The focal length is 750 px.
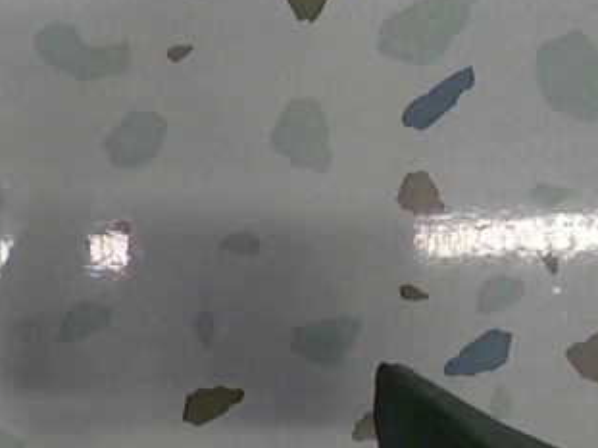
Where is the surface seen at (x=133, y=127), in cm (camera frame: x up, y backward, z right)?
(2.0, -15.5, -3.5)

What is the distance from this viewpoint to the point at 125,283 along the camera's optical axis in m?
0.16

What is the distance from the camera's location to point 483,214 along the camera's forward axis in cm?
16.4

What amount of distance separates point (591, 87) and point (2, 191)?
0.405ft

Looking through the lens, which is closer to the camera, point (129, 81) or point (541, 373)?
point (129, 81)

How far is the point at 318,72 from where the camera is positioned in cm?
15.4

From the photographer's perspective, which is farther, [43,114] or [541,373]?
[541,373]

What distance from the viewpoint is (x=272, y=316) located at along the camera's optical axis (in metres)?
0.17

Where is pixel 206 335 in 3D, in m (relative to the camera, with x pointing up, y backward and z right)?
(-0.025, -0.168, -0.021)

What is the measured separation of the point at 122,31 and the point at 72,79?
1.4 centimetres

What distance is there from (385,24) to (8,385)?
0.382ft

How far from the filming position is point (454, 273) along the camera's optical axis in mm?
168

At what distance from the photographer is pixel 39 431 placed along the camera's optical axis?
17.2 cm

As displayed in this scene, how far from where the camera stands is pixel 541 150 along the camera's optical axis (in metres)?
0.16

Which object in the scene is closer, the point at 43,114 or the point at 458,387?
the point at 43,114

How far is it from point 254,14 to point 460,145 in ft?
0.16

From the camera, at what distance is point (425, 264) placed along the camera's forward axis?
0.17 meters

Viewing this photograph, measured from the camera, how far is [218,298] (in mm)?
166

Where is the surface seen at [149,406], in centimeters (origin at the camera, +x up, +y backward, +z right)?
(-4.3, -17.2, -3.5)

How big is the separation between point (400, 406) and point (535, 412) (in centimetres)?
5.8

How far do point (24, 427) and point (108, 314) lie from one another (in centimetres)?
3.7
